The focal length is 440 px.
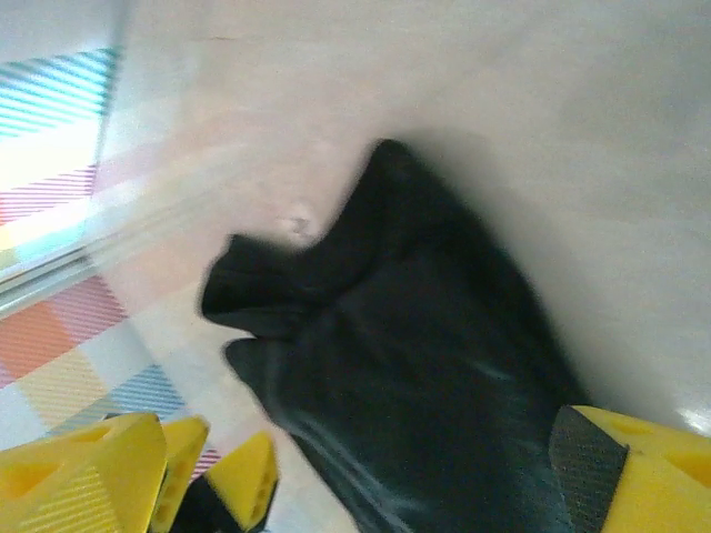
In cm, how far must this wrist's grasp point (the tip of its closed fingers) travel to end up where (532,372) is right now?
7.6

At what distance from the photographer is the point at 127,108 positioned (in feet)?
0.965

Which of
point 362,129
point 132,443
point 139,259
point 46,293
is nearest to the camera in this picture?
point 132,443

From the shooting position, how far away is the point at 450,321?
0.146 m

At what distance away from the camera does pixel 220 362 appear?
0.432 m

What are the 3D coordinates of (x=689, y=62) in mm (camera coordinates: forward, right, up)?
(92, 72, 44)

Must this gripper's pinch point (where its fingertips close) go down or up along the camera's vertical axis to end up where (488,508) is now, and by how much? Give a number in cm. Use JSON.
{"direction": "down", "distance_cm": 5.1}

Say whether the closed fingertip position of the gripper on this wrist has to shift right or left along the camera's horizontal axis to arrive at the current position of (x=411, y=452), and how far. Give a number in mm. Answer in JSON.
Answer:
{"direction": "right", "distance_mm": 21}

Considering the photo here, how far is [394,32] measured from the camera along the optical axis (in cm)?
13.5

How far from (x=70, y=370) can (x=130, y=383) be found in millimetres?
87

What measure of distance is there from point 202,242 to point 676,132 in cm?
28.3

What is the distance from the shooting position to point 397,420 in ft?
0.532

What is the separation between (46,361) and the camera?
25.33 inches

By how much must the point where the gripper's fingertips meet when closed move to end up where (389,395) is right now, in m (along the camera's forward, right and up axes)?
(0.069, 0.013, -0.013)

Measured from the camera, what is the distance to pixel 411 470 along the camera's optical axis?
0.163 meters

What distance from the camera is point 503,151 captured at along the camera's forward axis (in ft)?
0.425

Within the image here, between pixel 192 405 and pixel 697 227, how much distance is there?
646 mm

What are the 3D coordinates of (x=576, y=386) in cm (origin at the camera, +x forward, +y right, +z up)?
(14.9, 7.8, -4.1)

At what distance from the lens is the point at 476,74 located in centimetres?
12.4

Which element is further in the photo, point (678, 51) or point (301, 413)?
point (301, 413)

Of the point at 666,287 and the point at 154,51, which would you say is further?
the point at 154,51

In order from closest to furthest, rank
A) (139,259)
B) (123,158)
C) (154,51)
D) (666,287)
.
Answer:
(666,287) → (154,51) → (123,158) → (139,259)

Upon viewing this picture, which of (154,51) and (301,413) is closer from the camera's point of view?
(301,413)

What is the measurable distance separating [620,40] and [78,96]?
325 millimetres

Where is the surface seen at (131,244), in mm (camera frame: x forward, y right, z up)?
(448, -225, 24)

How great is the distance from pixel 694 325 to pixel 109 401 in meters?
0.755

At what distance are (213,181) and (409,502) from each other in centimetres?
20.0
